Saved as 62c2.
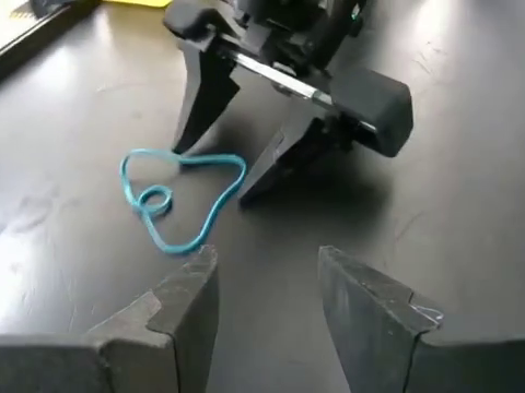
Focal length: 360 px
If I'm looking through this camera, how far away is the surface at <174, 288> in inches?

2.9

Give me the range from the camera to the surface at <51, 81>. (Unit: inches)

15.0

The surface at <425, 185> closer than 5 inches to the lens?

No

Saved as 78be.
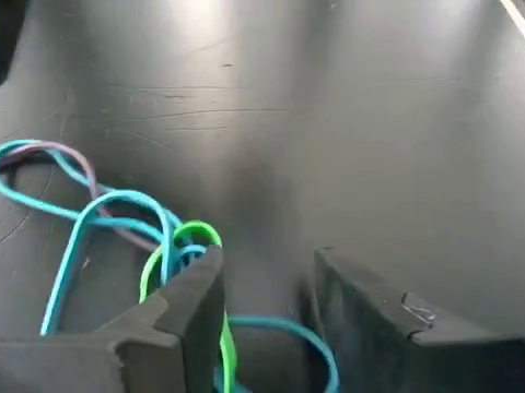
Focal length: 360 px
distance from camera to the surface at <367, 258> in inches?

5.3

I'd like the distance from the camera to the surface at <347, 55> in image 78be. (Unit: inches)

7.2

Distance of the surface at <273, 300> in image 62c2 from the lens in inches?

7.5

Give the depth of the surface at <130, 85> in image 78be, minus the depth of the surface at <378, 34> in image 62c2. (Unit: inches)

-8.0

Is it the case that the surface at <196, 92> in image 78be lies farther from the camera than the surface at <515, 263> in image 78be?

Yes

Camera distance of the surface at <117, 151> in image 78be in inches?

5.7

